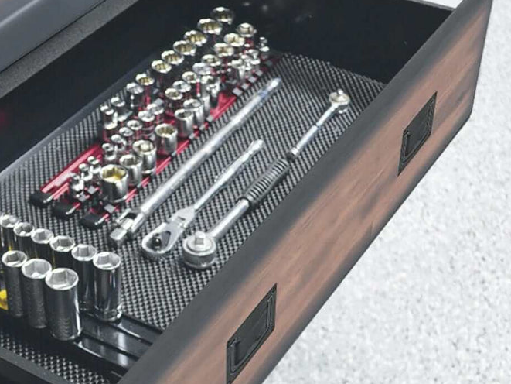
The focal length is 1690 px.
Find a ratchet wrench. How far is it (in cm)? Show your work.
Pixel: (257, 191)
Endpoints: (185, 265), (346, 95)
Size in pixels = sqrt((346 - 185)^2 + (265 - 95)^2) = 234 px
Actual size: about 25.2 cm
Depth = focal length * actual size / size in pixels = 1690 * 25.2 / 234 = 182.0 cm
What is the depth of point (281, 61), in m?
2.068
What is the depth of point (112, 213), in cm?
185.7
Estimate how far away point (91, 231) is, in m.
1.841
